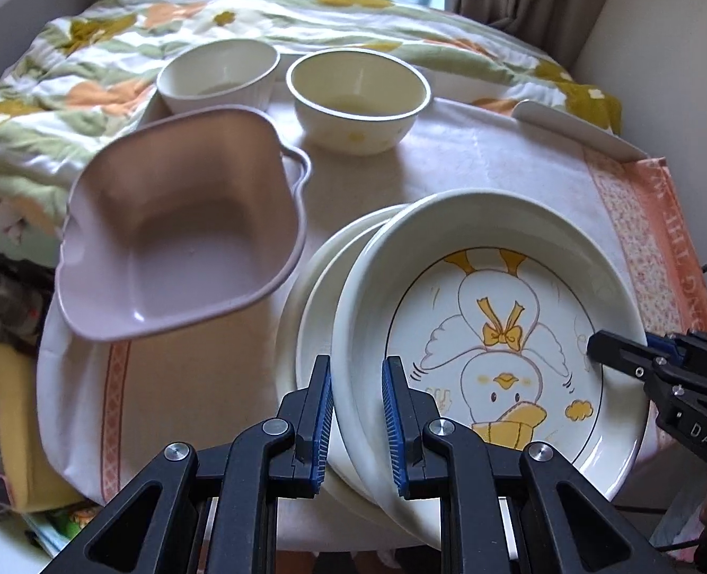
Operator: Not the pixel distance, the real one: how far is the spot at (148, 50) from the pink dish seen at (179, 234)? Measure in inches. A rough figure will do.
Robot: 35
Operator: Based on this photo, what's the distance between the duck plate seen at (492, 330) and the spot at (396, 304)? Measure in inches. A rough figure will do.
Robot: 2
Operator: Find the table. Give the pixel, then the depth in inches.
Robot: (465, 160), 12 inches
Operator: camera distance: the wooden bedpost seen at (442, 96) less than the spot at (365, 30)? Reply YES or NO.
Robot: not in view
